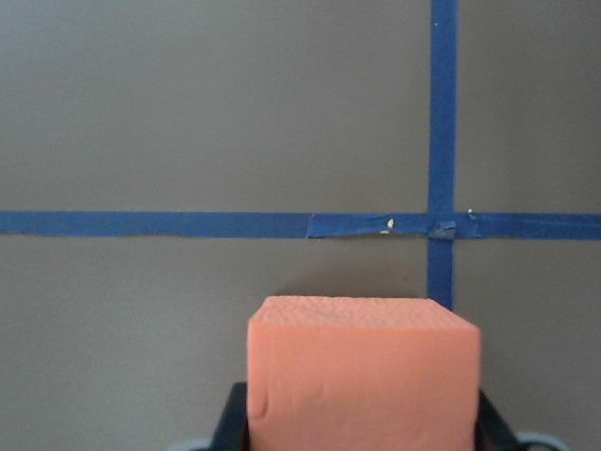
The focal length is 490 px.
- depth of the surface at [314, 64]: 19.2 cm
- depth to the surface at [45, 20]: 20.1 cm
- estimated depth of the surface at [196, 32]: 19.7 cm
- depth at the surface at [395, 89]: 19.0 cm
